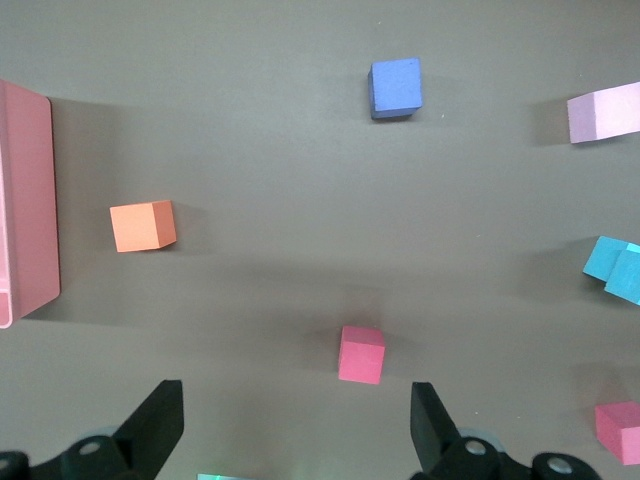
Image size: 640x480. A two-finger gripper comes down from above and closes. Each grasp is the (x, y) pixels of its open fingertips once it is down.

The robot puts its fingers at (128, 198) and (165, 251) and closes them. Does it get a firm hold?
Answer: Yes

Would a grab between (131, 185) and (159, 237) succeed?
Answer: No

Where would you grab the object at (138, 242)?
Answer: [[141, 252], [149, 195]]

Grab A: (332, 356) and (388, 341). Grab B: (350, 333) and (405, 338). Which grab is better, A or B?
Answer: A

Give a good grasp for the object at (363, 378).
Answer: [[332, 349], [386, 356]]

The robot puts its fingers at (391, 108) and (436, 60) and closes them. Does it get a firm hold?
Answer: No

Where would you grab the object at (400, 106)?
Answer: [[364, 94], [423, 88]]

